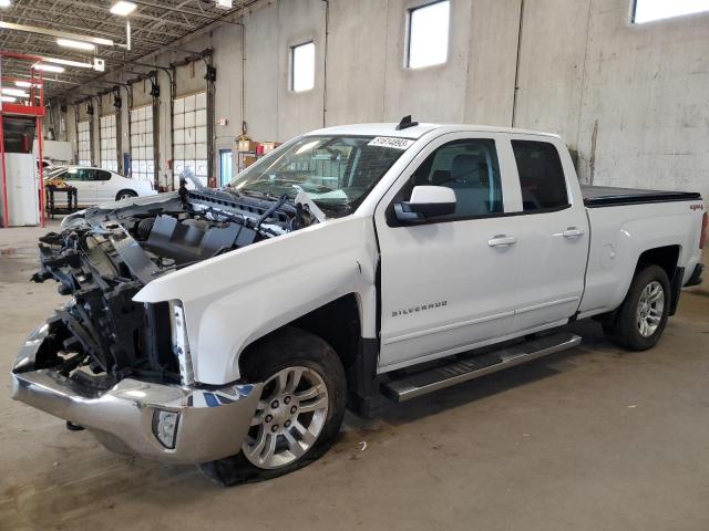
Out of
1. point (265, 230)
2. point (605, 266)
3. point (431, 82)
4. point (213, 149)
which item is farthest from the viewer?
point (213, 149)

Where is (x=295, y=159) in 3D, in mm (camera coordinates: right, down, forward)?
(-414, -738, 3885)

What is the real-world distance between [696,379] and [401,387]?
2693 millimetres

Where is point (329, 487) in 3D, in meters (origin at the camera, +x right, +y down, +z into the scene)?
(-0.12, 1.07, 2.69)

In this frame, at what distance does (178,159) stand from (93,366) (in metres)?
21.0

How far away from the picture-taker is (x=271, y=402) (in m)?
2.64

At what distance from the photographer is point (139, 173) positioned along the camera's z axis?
26734 millimetres

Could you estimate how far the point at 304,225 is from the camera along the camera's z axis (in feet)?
9.19

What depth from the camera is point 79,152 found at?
3638cm

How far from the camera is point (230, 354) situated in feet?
7.61

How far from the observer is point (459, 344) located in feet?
11.0

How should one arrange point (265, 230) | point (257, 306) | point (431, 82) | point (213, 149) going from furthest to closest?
point (213, 149)
point (431, 82)
point (265, 230)
point (257, 306)

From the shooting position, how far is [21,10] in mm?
18250

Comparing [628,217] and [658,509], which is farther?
[628,217]

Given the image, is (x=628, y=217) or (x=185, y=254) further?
(x=628, y=217)

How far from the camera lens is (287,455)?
2773mm

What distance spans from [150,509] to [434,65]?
10.8m

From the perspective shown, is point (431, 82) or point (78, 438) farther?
point (431, 82)

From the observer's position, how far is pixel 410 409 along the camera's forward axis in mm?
3613

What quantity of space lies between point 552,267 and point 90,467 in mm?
3011

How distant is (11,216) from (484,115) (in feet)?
36.5

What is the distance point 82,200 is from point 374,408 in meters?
15.9

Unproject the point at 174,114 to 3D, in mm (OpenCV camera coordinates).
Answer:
(-7323, -6151, 22641)
